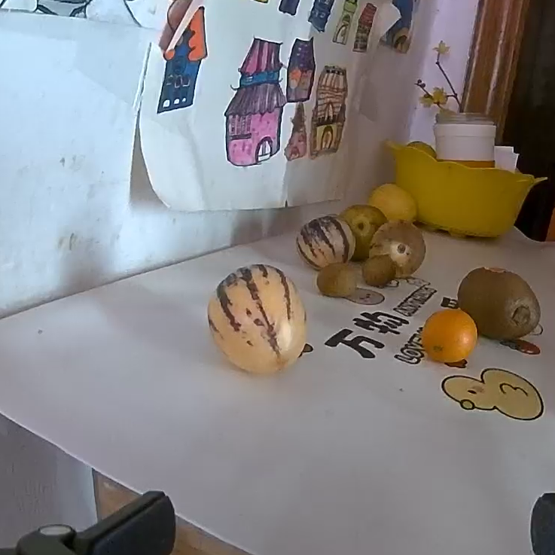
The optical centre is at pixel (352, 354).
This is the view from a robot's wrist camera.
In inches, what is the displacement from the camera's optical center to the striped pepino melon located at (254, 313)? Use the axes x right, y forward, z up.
(-1.8, 10.2, 0.9)

